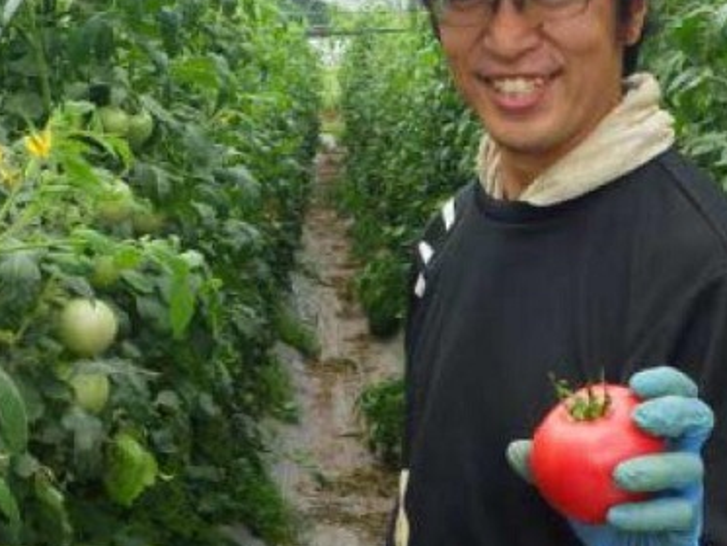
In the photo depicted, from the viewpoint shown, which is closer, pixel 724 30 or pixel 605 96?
pixel 605 96

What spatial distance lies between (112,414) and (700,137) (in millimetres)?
1045

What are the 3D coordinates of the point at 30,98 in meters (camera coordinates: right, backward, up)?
(-0.50, -2.39, 0.26)

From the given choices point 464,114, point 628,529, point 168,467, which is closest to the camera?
point 628,529

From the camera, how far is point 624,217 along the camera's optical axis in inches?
60.5

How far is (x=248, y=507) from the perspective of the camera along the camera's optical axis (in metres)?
4.31

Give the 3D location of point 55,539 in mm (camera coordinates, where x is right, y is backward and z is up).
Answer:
(-387, -1977, -335)

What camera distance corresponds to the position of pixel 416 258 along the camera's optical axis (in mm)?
2007

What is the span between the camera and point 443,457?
1652 mm

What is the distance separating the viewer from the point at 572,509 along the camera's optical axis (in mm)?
1216

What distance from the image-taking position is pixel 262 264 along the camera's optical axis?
5493 millimetres

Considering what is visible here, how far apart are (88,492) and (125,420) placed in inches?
5.6

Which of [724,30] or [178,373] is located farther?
[178,373]

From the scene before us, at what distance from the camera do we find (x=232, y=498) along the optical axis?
13.7 feet

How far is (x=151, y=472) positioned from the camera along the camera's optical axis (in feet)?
7.10

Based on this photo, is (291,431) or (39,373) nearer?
(39,373)

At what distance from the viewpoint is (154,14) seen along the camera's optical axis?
257cm

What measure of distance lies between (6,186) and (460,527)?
2.60 feet

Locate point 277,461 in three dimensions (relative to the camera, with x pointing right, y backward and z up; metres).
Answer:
(-0.30, -5.56, -0.67)

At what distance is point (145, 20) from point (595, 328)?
1.40 meters

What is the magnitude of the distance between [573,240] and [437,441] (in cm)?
27

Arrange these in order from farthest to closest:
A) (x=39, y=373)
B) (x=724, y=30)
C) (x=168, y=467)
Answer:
(x=168, y=467) > (x=724, y=30) > (x=39, y=373)

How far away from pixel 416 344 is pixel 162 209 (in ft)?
3.18
